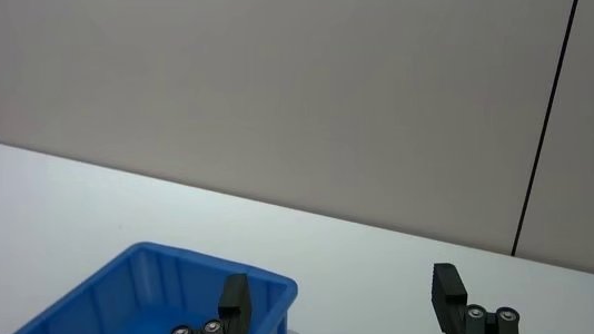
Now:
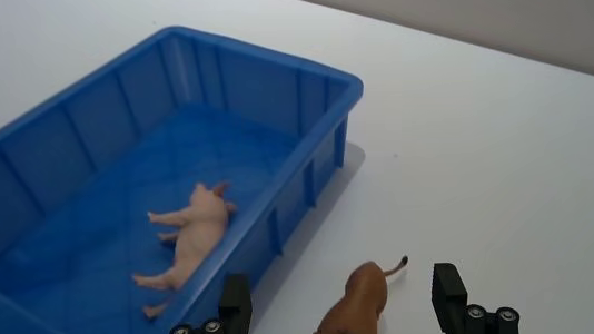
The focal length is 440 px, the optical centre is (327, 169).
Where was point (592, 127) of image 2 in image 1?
[490, 298]
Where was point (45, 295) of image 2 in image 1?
out of view
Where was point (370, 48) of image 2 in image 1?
[308, 240]
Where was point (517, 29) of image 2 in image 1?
[425, 218]
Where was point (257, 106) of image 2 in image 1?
[211, 305]
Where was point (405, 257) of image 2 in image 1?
out of view
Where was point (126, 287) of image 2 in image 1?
out of view
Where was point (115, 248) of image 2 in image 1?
out of view
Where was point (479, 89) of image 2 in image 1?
[399, 272]
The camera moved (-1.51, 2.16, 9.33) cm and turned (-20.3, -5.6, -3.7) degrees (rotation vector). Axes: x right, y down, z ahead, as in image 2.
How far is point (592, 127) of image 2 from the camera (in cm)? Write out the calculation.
Same point in image 1: (490, 298)
Lens distortion: small
Corrected for the turn = (490, 298) rotated by (20.3, 5.6, 3.7) degrees = (529, 152)
Disparity in x = 529 - 592 = -63 px
Pixels from centre = 529 - 327 = 202 px
Depth = (focal length * move right - pixels from centre * move ahead) / disparity = (440 * (-1.51) - 202 * 9.33) / (-63) = (-664.4 - 1884.66) / (-63) = -2549.06 / (-63) = 40.5 cm
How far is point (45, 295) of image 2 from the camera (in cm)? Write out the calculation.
Same point in image 1: out of view, so can't triangulate
Depth by eye ~ 26.5 cm
